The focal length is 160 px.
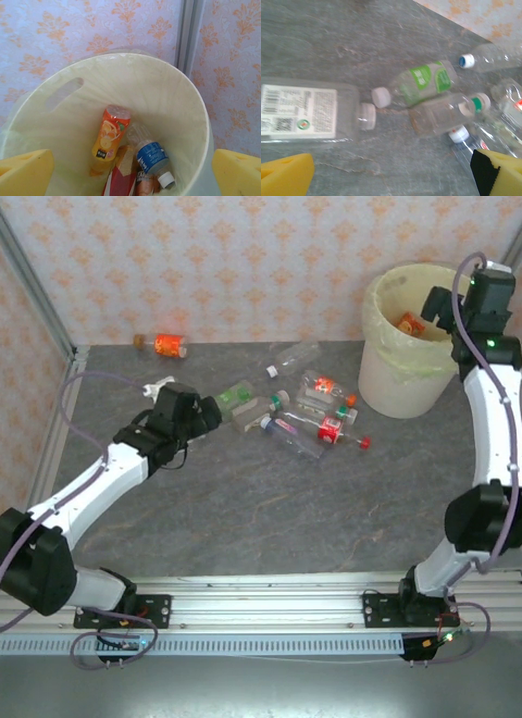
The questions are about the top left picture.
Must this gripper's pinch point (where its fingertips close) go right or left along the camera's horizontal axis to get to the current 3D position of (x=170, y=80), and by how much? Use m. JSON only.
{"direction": "right", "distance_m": 0.065}

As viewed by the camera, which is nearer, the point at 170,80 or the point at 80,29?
the point at 170,80

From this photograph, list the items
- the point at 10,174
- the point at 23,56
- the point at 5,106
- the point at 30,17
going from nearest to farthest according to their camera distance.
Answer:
the point at 10,174
the point at 30,17
the point at 23,56
the point at 5,106

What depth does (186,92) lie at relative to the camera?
242 mm

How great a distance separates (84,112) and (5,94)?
18.3cm

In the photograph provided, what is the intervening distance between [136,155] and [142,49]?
0.260 m

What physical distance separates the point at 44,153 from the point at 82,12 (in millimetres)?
281

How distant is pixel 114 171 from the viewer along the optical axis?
36.9 centimetres

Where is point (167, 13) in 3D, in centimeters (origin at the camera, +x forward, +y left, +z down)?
(34.7, -7.8, -18.2)

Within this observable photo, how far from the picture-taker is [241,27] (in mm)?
256

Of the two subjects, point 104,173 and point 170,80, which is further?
point 104,173

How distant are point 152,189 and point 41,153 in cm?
33.3

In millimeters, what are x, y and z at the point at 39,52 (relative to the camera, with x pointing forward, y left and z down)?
(315, 184, -88)

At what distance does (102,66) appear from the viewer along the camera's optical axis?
30.4cm

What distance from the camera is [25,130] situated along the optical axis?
224 mm

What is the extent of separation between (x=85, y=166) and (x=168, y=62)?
345 millimetres

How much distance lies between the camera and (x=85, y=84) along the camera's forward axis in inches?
12.67

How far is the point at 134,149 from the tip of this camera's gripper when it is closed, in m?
0.331

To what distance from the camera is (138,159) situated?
0.364 m

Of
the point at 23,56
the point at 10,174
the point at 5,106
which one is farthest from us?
the point at 5,106

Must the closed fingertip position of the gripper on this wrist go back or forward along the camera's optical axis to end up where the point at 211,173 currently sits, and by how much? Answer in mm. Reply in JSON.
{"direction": "forward", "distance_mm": 72}

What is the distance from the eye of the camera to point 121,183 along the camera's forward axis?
0.350 m

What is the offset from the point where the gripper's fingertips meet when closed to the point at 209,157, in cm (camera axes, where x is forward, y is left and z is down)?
(7.2, -8.1, 2.8)

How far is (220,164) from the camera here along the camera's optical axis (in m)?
0.086

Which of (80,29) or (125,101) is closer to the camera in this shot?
(80,29)

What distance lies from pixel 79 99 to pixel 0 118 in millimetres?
231

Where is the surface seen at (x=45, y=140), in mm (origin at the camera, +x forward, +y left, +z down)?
(254, 140, 71)
